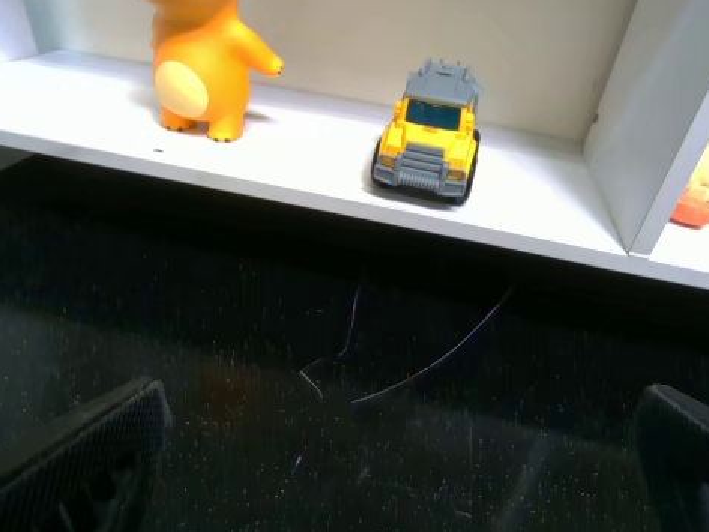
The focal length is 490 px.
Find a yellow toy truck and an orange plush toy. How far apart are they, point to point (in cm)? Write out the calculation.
Yellow toy truck: pixel (427, 151), depth: about 28.0 cm
Orange plush toy: pixel (209, 47), depth: about 30.6 cm
Offset in the image plane: about 15.3 cm
Depth offset = 30.6 - 28.0 = 2.6 cm
Total distance = sqrt(offset in the image plane^2 + depth offset^2) = sqrt(15.3^2 + 2.6^2) = 15.5 cm
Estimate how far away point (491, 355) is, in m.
0.34
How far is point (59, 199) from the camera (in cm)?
44.3
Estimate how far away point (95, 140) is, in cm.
32.3
